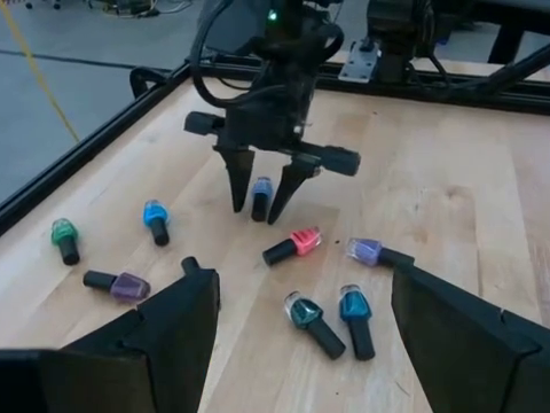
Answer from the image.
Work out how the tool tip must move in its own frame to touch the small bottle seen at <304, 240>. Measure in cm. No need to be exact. Right: 2 cm, down: 9 cm and forward: 23 cm.
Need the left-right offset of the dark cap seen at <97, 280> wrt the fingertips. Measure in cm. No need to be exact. Left: 17 cm.
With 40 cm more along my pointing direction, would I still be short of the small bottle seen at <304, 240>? No.
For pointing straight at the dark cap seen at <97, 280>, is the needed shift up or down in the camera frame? Down.
